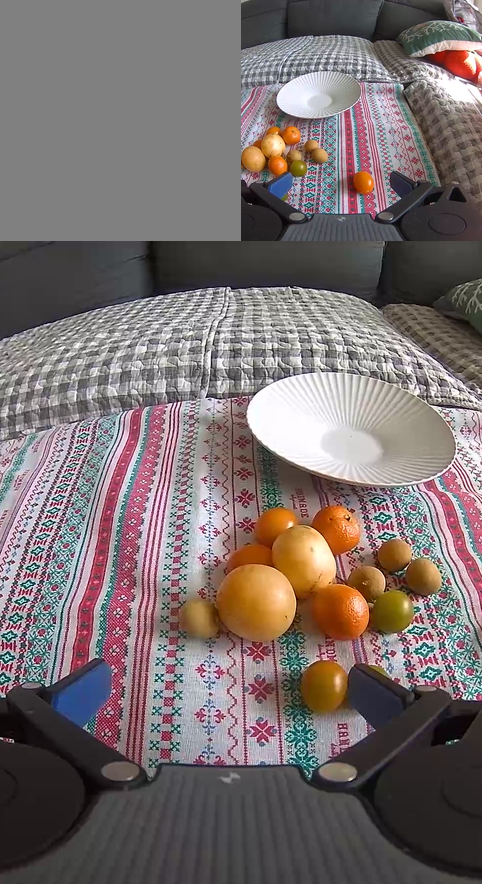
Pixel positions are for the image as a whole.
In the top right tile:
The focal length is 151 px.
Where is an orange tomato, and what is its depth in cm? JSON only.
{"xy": [363, 182], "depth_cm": 21.8}
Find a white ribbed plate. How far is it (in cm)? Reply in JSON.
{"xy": [319, 95], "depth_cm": 39.8}
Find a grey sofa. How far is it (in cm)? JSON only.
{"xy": [321, 18], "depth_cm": 66.6}
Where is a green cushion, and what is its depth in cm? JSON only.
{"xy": [441, 36], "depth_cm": 34.2}
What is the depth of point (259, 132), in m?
0.317
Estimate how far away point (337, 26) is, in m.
0.693
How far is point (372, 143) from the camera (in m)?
0.295
